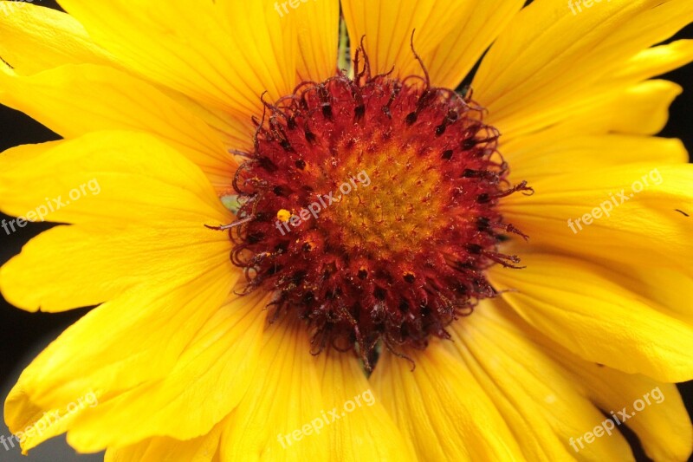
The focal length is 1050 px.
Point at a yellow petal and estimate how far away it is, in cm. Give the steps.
Pixel: (184, 384)
Endpoints: (87, 452), (270, 301)
Apparent size = sqrt((270 - 87)^2 + (452 - 301)^2) = 237 px
Real size ≈ 2.0 cm
Distance from the camera = focal length * real size / apparent size = 1050 * 2.0 / 237 = 8.9 cm
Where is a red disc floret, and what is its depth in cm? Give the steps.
Pixel: (379, 216)
Endpoints: (366, 367), (385, 75)
Apparent size = sqrt((385 - 366)^2 + (367 - 75)^2) = 293 px
Real size ≈ 2.7 cm
Distance from the camera = focal length * real size / apparent size = 1050 * 2.7 / 293 = 9.7 cm
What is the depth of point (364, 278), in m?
0.095
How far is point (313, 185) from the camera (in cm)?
9.3
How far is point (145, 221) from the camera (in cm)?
8.5
